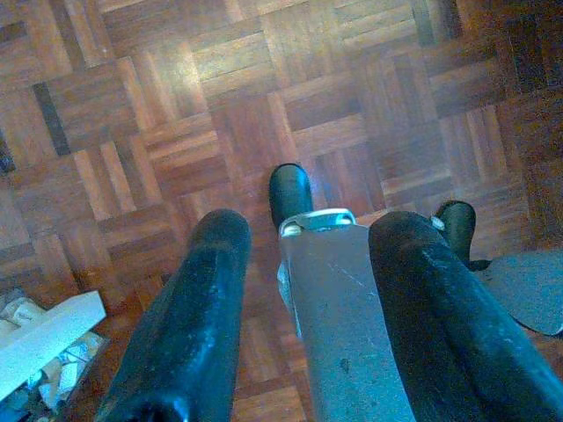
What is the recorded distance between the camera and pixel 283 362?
68.2cm

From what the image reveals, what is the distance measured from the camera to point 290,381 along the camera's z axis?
0.69 m

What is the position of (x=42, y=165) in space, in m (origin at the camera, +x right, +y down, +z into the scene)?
(-0.435, -0.081, 0.639)

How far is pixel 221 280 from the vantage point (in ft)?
0.22

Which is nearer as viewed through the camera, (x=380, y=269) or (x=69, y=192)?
(x=380, y=269)

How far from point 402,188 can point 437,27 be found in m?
0.28

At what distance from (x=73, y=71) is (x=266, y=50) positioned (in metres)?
0.34

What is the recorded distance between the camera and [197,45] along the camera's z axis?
24.04 inches

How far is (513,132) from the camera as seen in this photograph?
0.63m

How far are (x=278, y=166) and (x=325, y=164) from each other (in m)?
0.08

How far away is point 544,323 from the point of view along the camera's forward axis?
32.7cm

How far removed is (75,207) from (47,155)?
0.339ft

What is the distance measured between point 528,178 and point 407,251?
0.69m

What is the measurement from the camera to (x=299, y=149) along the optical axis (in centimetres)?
62.8

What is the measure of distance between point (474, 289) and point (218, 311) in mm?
46

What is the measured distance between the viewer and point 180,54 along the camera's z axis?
612mm

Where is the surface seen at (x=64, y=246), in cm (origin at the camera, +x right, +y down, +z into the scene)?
(-40.3, 6.6, 65.2)

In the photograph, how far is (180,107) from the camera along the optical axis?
62.3cm

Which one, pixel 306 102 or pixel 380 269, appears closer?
pixel 380 269

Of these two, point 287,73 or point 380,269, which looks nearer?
point 380,269

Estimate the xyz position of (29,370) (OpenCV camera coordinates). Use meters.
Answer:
(-0.342, 0.215, 0.478)
